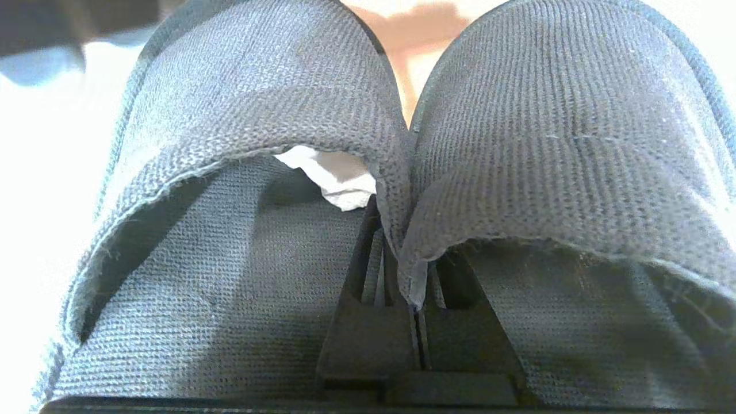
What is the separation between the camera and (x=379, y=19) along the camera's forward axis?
40.4 centimetres

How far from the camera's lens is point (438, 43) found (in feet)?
1.361
